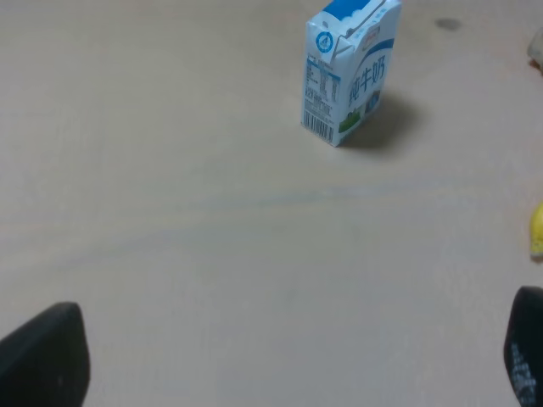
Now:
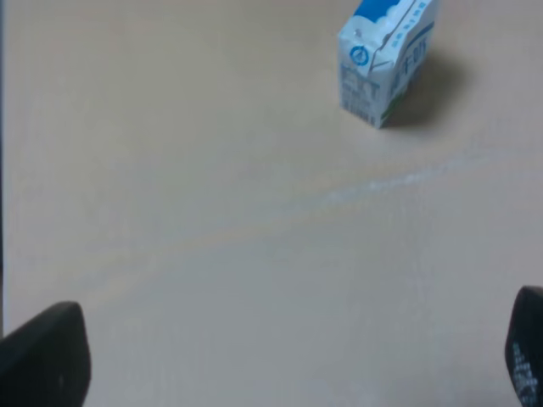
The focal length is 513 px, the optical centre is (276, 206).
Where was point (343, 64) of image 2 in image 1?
[309, 58]
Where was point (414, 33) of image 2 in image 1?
[374, 38]
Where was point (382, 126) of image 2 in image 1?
[339, 145]
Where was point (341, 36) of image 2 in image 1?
[310, 23]
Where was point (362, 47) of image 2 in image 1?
[328, 33]
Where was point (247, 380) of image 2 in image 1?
[163, 374]
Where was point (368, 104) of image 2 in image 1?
[328, 110]
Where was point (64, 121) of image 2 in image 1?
[24, 105]
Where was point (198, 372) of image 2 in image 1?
[107, 361]
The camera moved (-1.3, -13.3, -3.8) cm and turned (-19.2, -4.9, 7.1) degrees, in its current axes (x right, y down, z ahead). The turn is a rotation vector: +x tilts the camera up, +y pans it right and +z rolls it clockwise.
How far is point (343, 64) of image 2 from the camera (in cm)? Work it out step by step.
Match in image 1: (309, 58)
Lens distortion: small
With the camera's turn undone = (309, 58) rotated by (19.2, 4.9, -7.1) degrees = (329, -166)
Disparity in y = -166 − 64 = -230 px
Pixels from centre = -166 − 206 = -372 px
Depth = (focal length × move down − pixels from centre × move ahead) / disparity = (513 × (-13.3) − (-372) × (-3.8)) / (-230) = (-6822.9 − 1413.6) / (-230) = -8236.5 / (-230) = 35.8 cm
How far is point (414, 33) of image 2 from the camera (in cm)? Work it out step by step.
Match in image 1: (374, 38)
Lens distortion: small
With the camera's turn undone = (374, 38) rotated by (19.2, 4.9, -7.1) degrees = (407, -209)
Disparity in y = -209 − 33 = -242 px
Pixels from centre = -209 − 206 = -415 px
Depth = (focal length × move down − pixels from centre × move ahead) / disparity = (513 × (-13.3) − (-415) × (-3.8)) / (-242) = (-6822.9 − 1577) / (-242) = -8399.9 / (-242) = 34.7 cm
